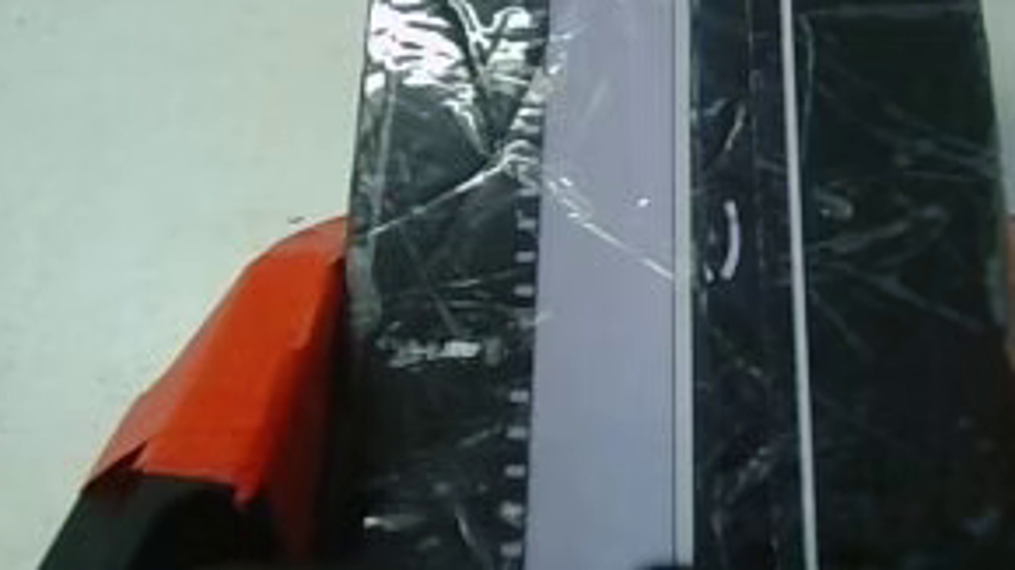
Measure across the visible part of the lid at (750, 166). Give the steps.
Real size: about 6.6 cm
Edges: (354, 191), (997, 151)
Apparent size = sqrt((997 - 354)^2 + (191 - 151)^2) = 644 px
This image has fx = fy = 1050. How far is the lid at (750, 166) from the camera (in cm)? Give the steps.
Distance from the camera = focal length * real size / apparent size = 1050 * 6.6 / 644 = 10.8 cm
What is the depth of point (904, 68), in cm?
10.9
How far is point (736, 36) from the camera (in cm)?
11.2
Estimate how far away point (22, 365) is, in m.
0.151
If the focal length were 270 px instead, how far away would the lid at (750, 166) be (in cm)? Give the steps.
Distance from the camera = focal length * real size / apparent size = 270 * 6.6 / 644 = 2.8 cm
